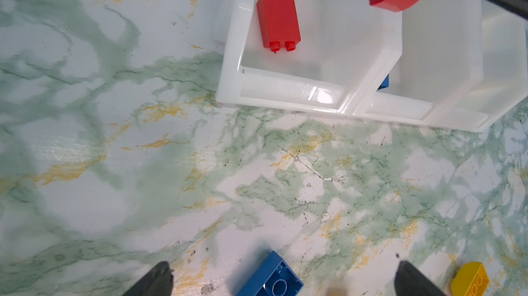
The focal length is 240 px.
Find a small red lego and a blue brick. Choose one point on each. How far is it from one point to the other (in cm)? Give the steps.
Small red lego: at (278, 18), depth ≈ 20.6 cm
Blue brick: at (271, 288), depth ≈ 18.8 cm
Gap across the image ≈ 21.1 cm
Depth gap = 20.6 − 18.8 = 1.8 cm
Total distance = √(gap across the image² + depth gap²) = √(21.1² + 1.8²) = 21.2 cm
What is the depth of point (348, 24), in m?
0.212
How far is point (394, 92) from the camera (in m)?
0.292
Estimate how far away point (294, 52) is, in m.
0.231
